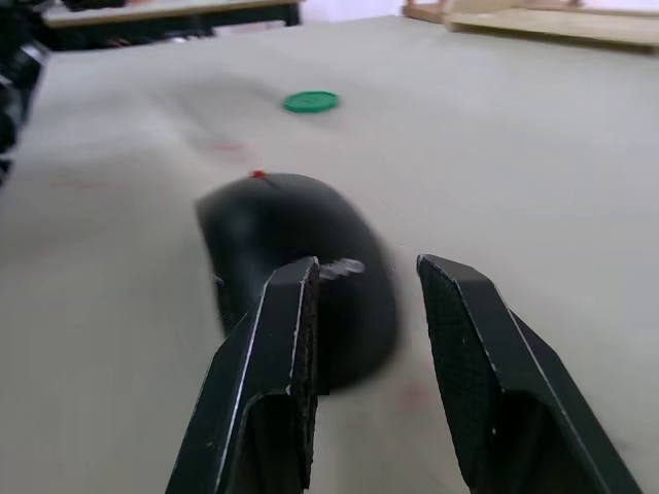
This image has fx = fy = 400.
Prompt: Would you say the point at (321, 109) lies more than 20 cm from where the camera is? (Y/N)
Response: Y

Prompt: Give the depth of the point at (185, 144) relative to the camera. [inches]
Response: approximately 11.3 in

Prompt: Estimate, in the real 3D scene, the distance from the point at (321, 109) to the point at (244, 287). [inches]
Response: approximately 9.5 in

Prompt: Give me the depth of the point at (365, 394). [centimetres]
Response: approximately 11.4 cm

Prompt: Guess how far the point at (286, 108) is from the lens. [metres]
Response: approximately 0.343 m

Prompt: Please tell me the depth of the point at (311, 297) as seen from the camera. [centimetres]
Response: approximately 8.0 cm

